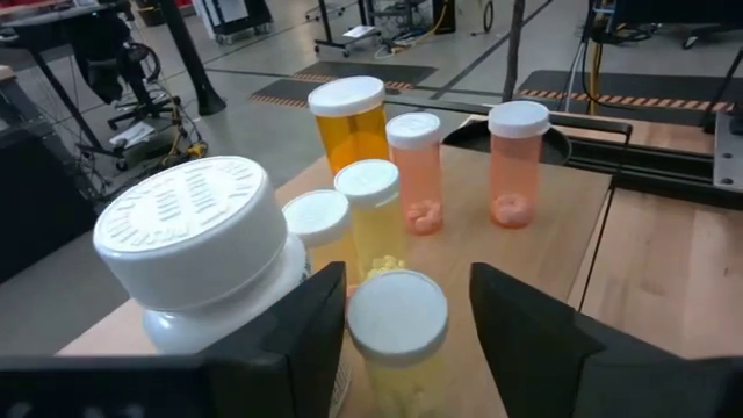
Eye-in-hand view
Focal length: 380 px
Q: How far are the gripper fingertips from the yellow bottle located at (398, 323)? Measure in millimeters. No need to be exact. Reply in plain English.
A: Straight-line range from the fingertips to the yellow bottle located at (398, 323): 20 millimetres.
